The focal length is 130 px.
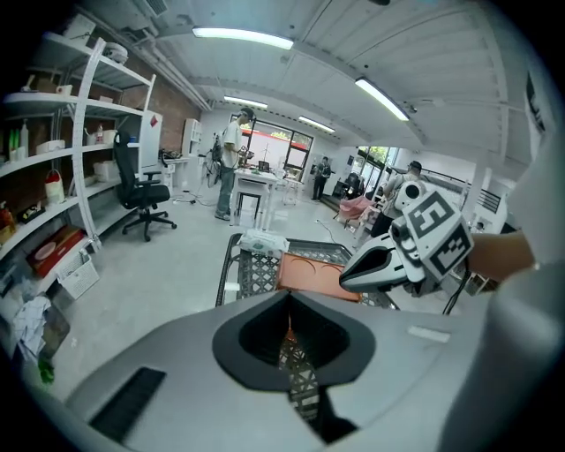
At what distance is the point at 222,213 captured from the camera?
2.027 metres

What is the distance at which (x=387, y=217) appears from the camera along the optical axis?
1.633 m

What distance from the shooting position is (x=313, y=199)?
16.930 ft

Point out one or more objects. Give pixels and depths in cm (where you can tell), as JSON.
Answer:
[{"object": "box", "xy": [313, 270], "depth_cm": 39.9}, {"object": "basket", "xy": [251, 274], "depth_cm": 42.0}, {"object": "office chair", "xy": [142, 191]}]

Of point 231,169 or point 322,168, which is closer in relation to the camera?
point 231,169

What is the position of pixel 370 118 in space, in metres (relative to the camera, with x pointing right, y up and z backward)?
(2.220, 2.744, -2.546)

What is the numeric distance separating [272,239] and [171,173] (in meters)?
3.201

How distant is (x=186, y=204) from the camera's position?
7.122 feet

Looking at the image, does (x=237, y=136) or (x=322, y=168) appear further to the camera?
(x=322, y=168)

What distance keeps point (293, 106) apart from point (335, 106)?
3.848ft

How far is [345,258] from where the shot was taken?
0.659 metres

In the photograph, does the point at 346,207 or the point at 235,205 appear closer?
the point at 235,205

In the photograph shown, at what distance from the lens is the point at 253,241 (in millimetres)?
490

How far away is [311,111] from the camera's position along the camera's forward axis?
3059 mm

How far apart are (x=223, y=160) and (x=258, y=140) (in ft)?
12.528

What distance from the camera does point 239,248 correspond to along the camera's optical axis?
0.512m

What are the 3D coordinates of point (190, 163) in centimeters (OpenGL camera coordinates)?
(-264.6, 171.5, -310.4)

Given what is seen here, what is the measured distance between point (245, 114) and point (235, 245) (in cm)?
204.6
